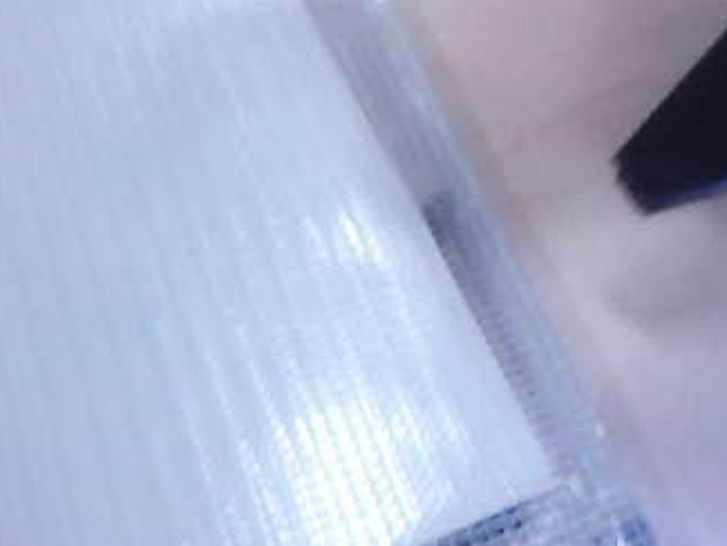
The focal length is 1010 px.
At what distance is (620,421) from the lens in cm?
21.0

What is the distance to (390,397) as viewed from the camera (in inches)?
8.28

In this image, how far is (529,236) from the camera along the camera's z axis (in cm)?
23.2

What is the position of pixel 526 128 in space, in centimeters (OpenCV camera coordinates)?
(4.0, -3.5, 24.6)

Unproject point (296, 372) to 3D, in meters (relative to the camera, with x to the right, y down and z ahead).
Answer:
(-0.014, 0.021, 0.214)

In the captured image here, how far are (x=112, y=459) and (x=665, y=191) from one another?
0.119m

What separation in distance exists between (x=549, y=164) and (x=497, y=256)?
0.030 meters

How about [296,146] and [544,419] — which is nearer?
[544,419]

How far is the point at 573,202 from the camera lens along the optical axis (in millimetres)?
236

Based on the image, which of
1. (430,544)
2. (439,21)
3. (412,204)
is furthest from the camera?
(439,21)

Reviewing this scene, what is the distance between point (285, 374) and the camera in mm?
214

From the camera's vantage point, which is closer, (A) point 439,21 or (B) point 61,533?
(B) point 61,533

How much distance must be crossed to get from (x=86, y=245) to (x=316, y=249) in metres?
0.049

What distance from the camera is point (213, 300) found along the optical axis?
22.2 centimetres

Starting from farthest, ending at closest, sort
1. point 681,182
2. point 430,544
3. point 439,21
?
point 439,21 → point 430,544 → point 681,182

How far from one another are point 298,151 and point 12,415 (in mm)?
83

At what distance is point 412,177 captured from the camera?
237 mm

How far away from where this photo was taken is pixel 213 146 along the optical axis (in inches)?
9.50

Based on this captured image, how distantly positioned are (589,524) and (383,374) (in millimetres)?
52

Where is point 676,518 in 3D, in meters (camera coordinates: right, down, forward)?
(0.063, 0.050, 0.200)

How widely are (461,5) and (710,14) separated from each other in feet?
0.219

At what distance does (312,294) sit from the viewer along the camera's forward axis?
8.76 inches

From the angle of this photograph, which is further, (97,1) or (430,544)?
(97,1)
